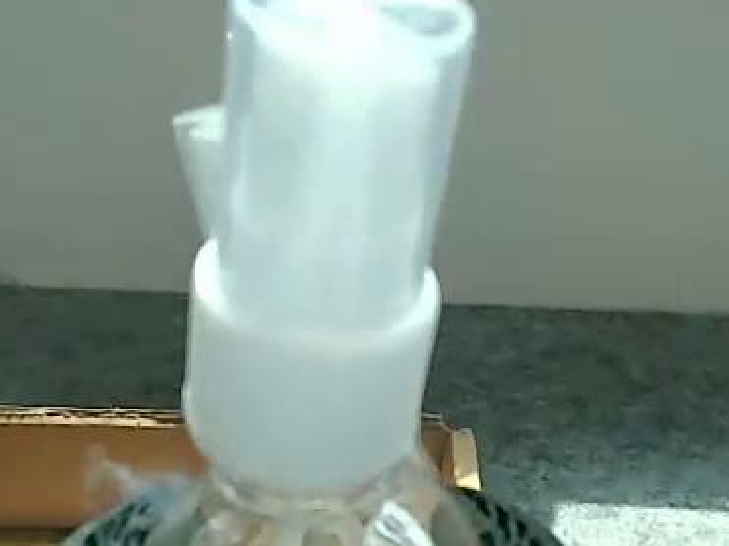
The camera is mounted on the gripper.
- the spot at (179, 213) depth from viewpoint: 35.8 cm
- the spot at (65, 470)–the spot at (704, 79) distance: 24.6 cm
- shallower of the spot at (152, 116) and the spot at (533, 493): the spot at (533, 493)
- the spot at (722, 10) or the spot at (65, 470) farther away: the spot at (722, 10)
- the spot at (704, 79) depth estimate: 31.5 cm
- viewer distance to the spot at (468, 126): 33.1 cm
